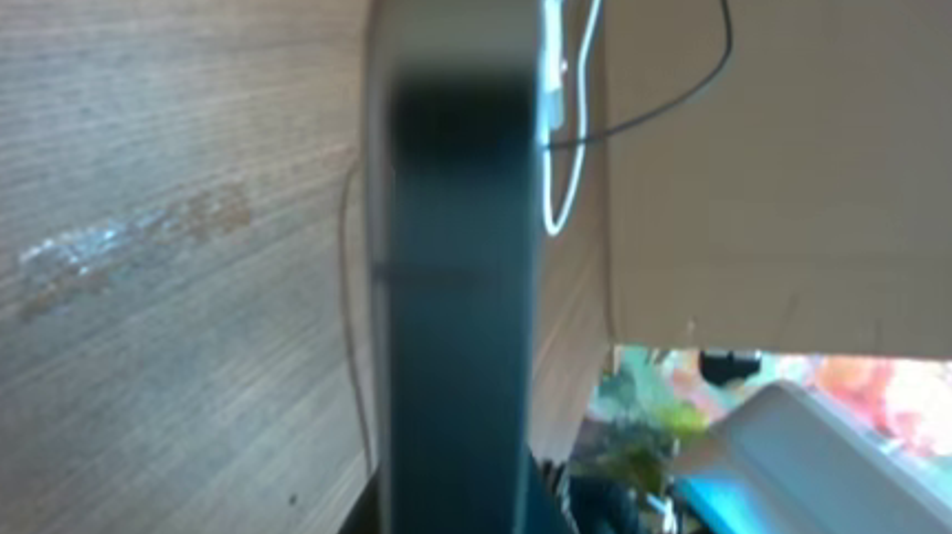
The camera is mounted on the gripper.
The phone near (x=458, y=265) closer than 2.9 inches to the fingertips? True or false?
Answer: true
